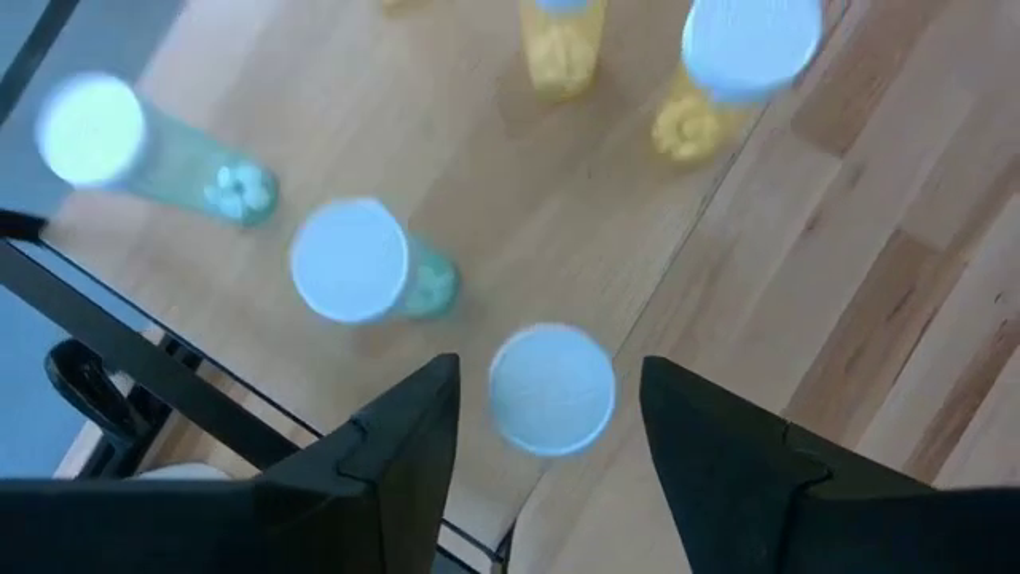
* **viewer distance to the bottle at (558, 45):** 14.4 centimetres
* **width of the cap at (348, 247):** 2.6 centimetres
